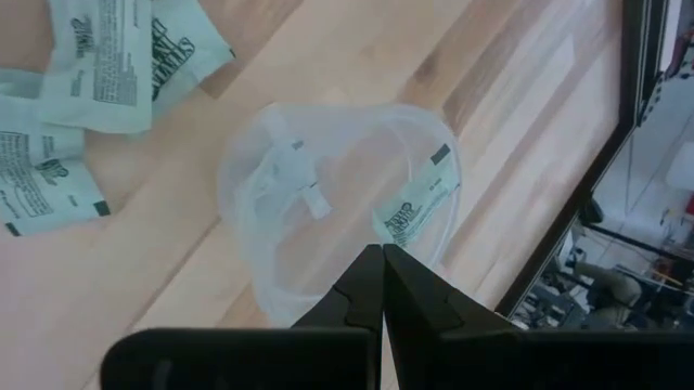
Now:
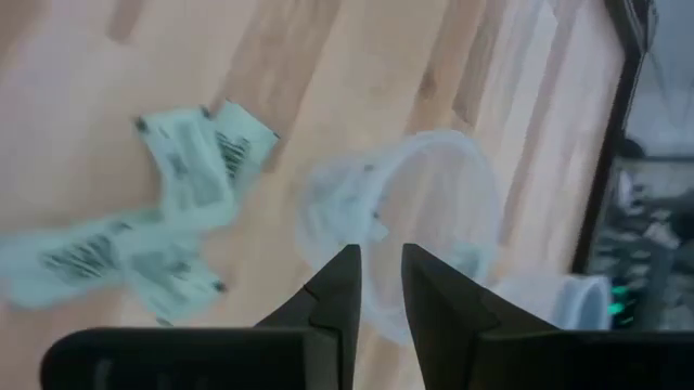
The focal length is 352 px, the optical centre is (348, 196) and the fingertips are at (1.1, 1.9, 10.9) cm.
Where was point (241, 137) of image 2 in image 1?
[184, 35]
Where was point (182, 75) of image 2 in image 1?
out of view
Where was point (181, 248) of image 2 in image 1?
[56, 142]
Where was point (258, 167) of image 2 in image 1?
[197, 83]
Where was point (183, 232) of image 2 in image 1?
[65, 123]
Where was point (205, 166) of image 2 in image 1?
[123, 52]
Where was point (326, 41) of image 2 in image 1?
out of view
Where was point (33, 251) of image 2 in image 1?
out of view
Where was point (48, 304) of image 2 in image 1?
out of view
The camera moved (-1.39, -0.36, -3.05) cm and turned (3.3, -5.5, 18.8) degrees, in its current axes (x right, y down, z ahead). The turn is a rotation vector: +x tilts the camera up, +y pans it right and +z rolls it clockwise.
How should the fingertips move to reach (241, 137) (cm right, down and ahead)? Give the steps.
In image 1: (184, 35)
Lens distortion: small
With the camera's turn undone = (184, 35) rotated by (-3.3, 5.5, -18.8) degrees = (189, 117)
Shift in x = 189 − 241 = -52 px
Pixels from centre = 189 − 348 = -159 px
Depth = (focal length × move right − pixels from centre × move ahead) ÷ shift = (352 × (-1.39) − (-159) × (-3.05)) ÷ (-52) = (-489.28 − 484.95) ÷ (-52) = -974.23 ÷ (-52) = 18.7 cm
Right of the camera = (x − centre x) × depth ÷ focal length = (241 − 348) × 18.7 ÷ 352 = -5.7 cm
Down from the camera = (y − centre y) × depth ÷ focal length = (137 − 196) × 18.7 ÷ 352 = -3.1 cm
Offset = (right, down, depth) − fingertips = (-5.7, -3.1, 18.7) − (1.1, 1.9, 10.9) = (-6.8, -5.0, 7.8) cm
Is that point where the fingertips would close? no
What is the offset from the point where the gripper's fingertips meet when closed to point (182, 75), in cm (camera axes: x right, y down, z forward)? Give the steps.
In image 1: out of view, so can't triangulate
Depth ≈ 17.4 cm
Right of the camera = (x − centre x) × depth ÷ focal length = (182 − 348) × 17.4 ÷ 352 = -8.2 cm
Down from the camera = (y − centre y) × depth ÷ focal length = (75 − 196) × 17.4 ÷ 352 = -6.0 cm
Offset = (right, down, depth) − fingertips = (-8.2, -6.0, 17.4) − (1.1, 1.9, 10.9) = (-9.3, -7.9, 6.5) cm
Is that point where the fingertips would close? no
